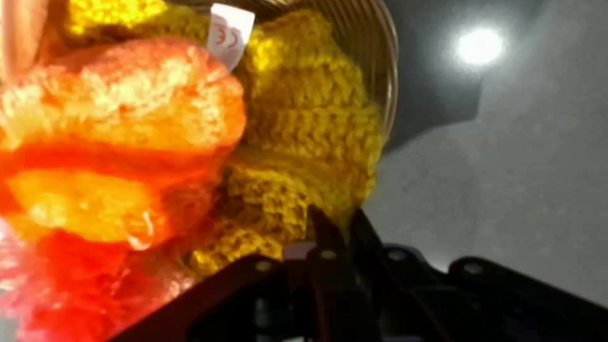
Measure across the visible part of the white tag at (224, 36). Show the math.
Actual size ≈ 1.6 cm
Edges: (208, 31), (246, 43)
Size in the image = sqrt((246 - 208)^2 + (43 - 31)^2) = 40 px
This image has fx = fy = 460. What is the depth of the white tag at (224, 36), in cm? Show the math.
Distance from the camera = focal length * actual size / size in the image = 460 * 1.6 / 40 = 18.4 cm
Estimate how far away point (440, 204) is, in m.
0.282
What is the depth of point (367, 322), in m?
0.093
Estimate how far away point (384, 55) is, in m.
0.229
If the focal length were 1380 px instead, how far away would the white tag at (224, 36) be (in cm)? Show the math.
Distance from the camera = focal length * actual size / size in the image = 1380 * 1.6 / 40 = 55.2 cm
